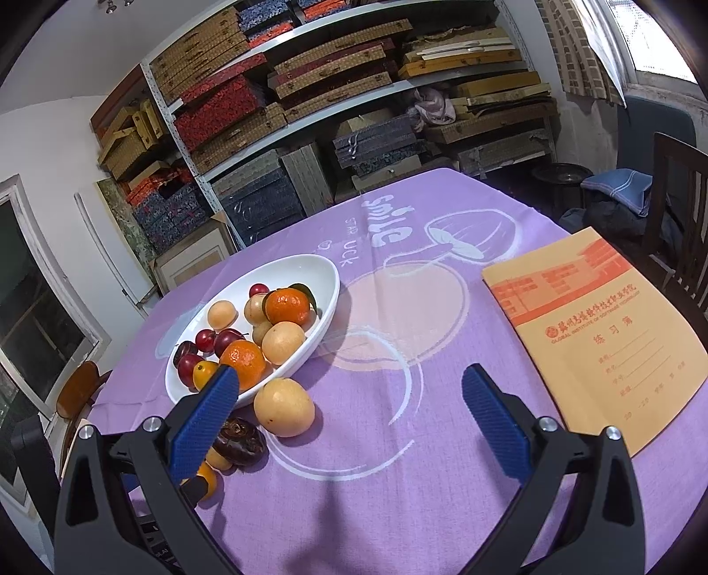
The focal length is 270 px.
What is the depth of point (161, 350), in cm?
43.2
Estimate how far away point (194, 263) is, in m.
1.357
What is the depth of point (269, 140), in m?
1.132
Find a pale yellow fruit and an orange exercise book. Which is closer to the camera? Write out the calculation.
Pale yellow fruit: pixel (283, 338), depth ≈ 24.3 cm
Orange exercise book: pixel (579, 334), depth ≈ 14.7 cm
Compare the depths: 14.7 < 24.3
Answer: orange exercise book
